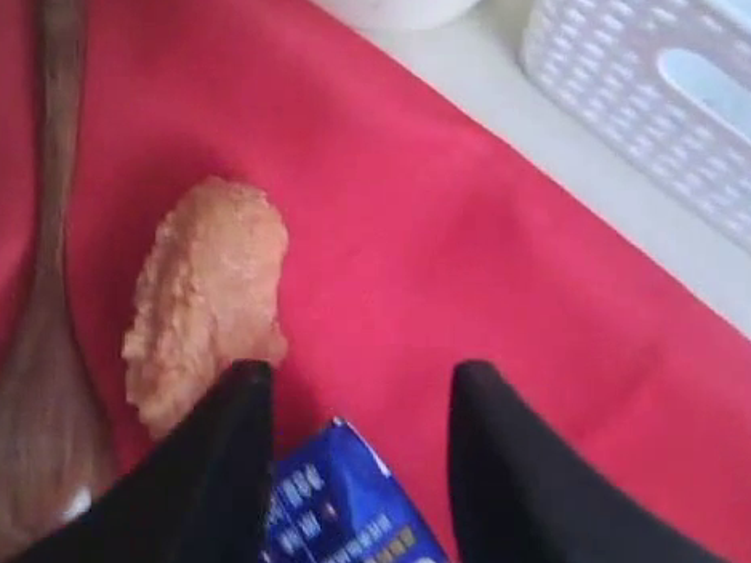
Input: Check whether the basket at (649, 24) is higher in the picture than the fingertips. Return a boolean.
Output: true
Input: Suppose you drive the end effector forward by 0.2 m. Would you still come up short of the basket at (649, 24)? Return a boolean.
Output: false
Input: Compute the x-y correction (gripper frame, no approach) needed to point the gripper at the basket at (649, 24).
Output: right: 0.072 m, up: 0.044 m
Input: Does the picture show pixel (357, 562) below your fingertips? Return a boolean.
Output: true
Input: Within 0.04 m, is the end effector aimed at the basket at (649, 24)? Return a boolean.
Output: false
